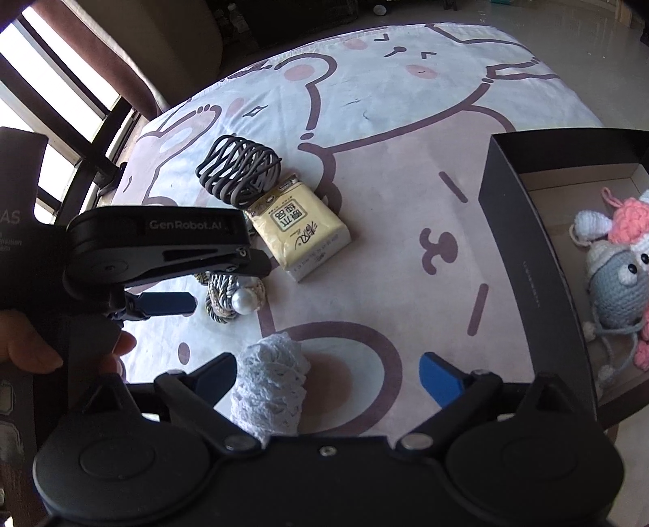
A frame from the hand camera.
depth at the spot at <122, 292> (centimeters):
12
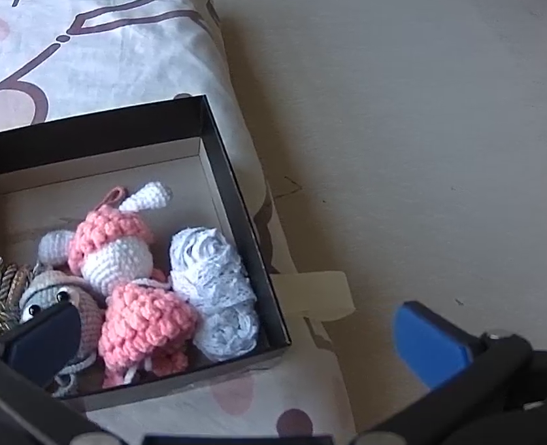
depth at the spot at <314, 56> (centimeters):
72
